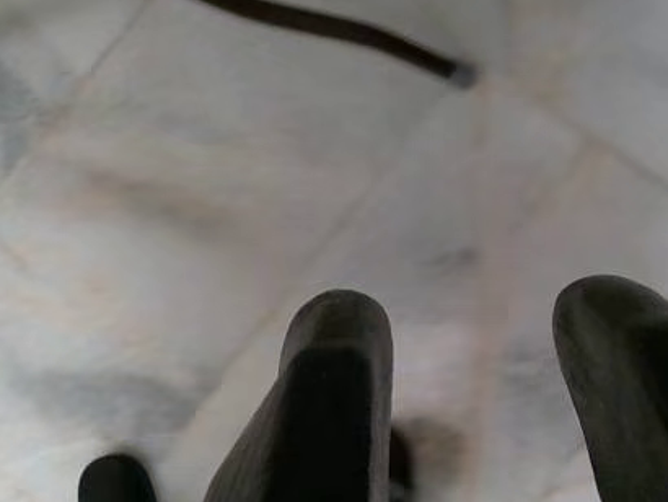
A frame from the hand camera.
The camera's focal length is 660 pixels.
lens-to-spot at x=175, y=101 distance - 719 mm.
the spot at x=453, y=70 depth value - 650 mm.
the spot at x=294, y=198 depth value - 682 mm.
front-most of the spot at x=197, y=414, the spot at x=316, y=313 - The spot at x=316, y=313.
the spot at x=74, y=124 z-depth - 734 mm.
